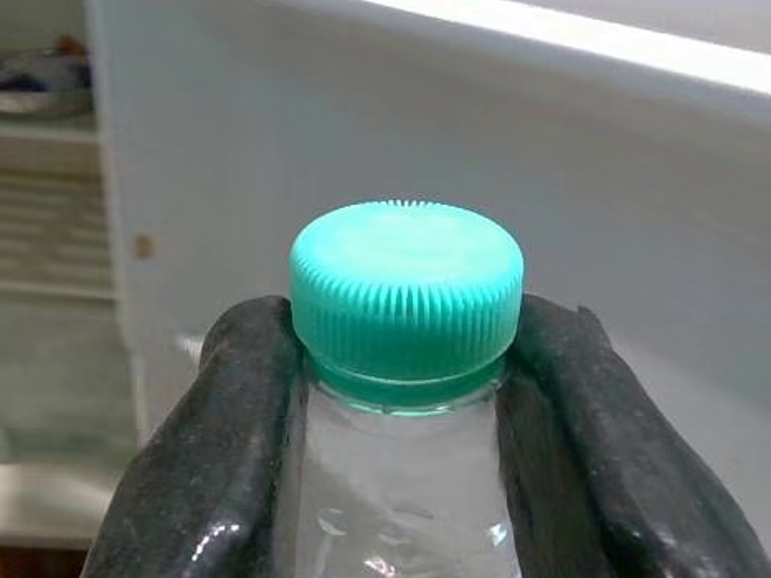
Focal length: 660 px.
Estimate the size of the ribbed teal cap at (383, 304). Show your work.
Physical size: about 2.8 cm
Endpoints: (293, 304), (519, 304)
Apparent size = 519 - 293 = 226 px
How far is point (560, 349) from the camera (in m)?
0.076
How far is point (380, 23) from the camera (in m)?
0.204
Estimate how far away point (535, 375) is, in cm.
7.6
